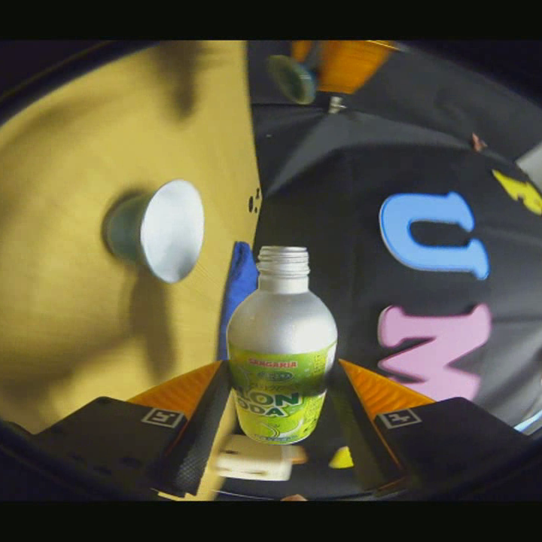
the uncapped bottle near (x=281, y=339) distance to camera: 113mm
true width of the uncapped bottle near (x=281, y=339): 56mm
